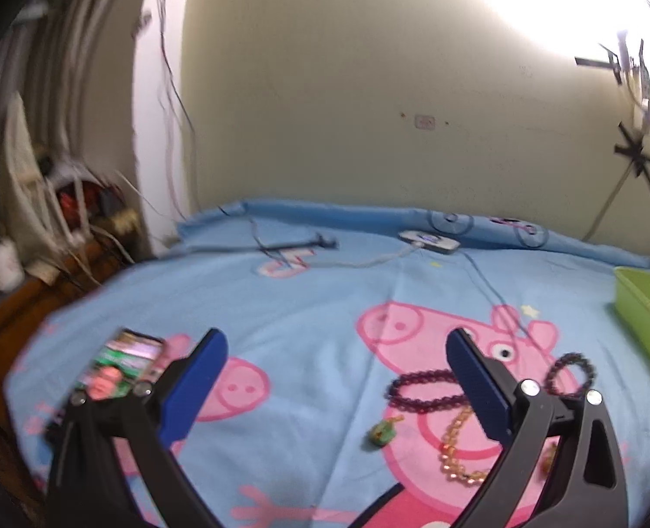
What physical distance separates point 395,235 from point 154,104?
0.622 meters

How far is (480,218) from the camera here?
0.403 meters

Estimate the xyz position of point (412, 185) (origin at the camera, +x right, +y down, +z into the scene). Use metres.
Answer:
(0.155, -0.140, 0.446)

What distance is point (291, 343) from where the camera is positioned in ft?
0.762

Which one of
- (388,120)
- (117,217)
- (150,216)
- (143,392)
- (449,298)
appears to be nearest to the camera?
(143,392)

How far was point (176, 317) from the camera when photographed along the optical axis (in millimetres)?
263

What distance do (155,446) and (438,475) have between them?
153mm

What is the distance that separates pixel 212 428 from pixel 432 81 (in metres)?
0.537

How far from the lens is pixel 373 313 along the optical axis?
0.267 meters

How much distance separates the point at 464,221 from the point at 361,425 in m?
0.382

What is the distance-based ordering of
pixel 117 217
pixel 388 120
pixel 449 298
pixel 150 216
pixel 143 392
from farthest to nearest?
pixel 150 216 > pixel 117 217 > pixel 388 120 > pixel 449 298 > pixel 143 392

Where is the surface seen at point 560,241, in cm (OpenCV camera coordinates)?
(41.8, -3.9, 33.8)

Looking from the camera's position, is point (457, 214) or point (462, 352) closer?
point (462, 352)

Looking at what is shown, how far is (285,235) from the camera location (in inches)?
18.54

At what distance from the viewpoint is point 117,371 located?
0.576 feet

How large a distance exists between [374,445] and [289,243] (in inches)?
13.66

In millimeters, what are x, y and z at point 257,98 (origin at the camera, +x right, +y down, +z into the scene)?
(-142, -340, 465)

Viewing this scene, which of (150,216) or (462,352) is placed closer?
(462,352)

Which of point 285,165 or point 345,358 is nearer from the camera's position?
point 345,358

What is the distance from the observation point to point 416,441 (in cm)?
13.8

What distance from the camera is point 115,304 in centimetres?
27.7

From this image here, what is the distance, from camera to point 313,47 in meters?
0.384

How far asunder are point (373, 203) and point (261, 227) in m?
0.221
